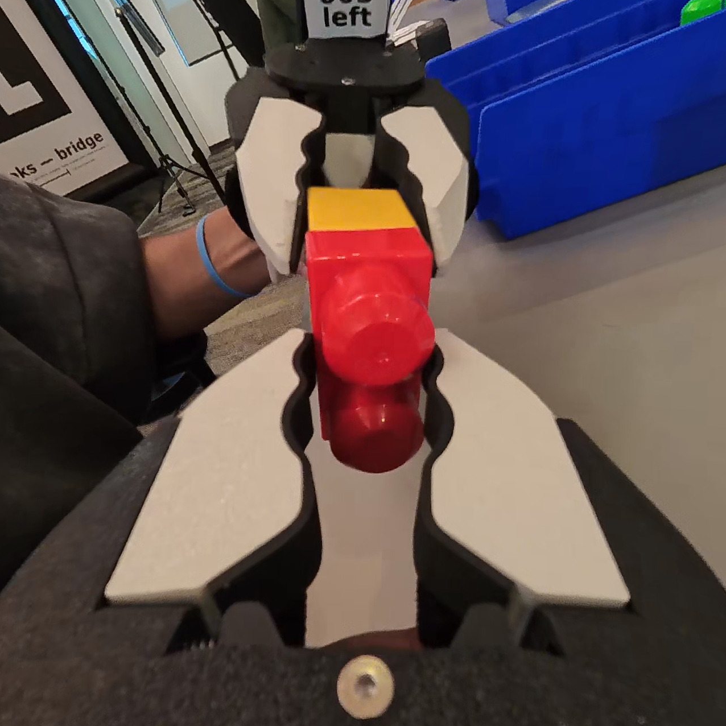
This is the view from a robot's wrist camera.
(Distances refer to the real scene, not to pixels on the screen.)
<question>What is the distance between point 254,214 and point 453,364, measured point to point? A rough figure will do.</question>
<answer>0.09 m</answer>
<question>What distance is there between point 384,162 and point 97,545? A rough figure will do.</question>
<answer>0.17 m</answer>
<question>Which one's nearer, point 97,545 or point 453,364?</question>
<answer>point 97,545</answer>
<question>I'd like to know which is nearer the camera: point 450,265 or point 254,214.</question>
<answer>point 254,214</answer>
